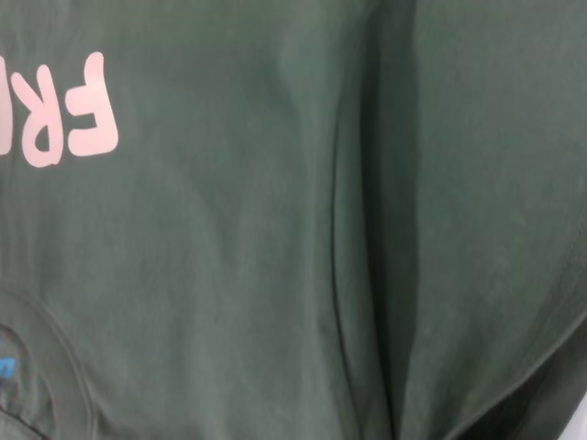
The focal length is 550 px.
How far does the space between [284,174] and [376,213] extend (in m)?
0.041

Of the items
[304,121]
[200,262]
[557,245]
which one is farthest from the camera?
[200,262]

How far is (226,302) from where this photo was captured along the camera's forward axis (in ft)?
0.779

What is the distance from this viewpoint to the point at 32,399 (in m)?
0.296

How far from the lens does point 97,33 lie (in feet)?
0.896

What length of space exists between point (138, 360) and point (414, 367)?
0.434ft

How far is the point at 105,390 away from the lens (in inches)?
10.70

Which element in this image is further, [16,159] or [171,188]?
[16,159]

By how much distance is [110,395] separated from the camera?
10.65 inches

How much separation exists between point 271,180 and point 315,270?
45 mm

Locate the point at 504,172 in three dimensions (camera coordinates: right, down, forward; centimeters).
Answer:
(7.0, -1.7, 18.9)

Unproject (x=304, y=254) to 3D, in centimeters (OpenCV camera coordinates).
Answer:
(0.2, 1.2, 21.5)

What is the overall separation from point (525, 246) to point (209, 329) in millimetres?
133

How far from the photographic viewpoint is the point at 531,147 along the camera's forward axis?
0.609 feet

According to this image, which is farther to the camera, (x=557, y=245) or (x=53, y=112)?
(x=53, y=112)

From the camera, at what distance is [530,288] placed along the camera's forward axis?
185 mm

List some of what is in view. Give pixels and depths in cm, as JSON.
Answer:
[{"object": "shirt", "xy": [230, 230], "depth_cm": 23.7}]

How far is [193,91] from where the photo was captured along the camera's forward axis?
0.247 meters
